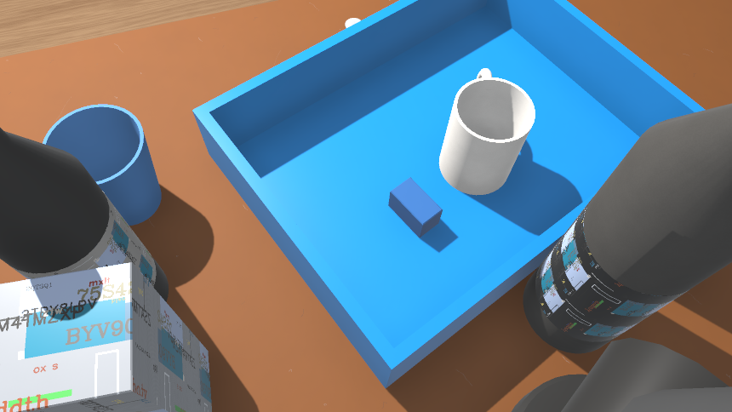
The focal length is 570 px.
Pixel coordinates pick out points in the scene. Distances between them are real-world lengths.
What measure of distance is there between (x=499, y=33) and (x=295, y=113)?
0.271m

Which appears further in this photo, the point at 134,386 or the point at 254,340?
the point at 254,340

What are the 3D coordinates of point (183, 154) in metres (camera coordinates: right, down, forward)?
(-0.192, -0.054, 0.599)

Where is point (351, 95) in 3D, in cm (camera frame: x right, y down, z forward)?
(-1.7, -12.4, 63.9)

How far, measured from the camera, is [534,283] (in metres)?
0.501

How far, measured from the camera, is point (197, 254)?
54.6cm

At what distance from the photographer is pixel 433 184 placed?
58.8 centimetres

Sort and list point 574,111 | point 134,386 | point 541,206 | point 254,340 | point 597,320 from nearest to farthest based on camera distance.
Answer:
point 134,386 < point 597,320 < point 254,340 < point 541,206 < point 574,111

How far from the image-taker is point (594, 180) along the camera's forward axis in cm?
59.6

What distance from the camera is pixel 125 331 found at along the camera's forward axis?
1.000 ft

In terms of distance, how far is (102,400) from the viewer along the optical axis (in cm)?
29.5

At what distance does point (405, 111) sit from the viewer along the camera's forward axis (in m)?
0.631

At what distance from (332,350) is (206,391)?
0.364 feet

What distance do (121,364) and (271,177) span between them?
311mm

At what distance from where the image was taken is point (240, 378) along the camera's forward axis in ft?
1.617

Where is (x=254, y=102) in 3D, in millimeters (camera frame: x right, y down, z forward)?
(-110, -103, 566)

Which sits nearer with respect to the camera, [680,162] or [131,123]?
[680,162]

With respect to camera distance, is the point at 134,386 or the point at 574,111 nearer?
the point at 134,386

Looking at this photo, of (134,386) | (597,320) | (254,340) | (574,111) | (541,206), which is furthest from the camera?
(574,111)

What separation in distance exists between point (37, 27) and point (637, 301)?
164.9 centimetres

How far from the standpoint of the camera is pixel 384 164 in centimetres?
59.7

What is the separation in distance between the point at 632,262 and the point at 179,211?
413 mm

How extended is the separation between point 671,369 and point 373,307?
9.78 inches
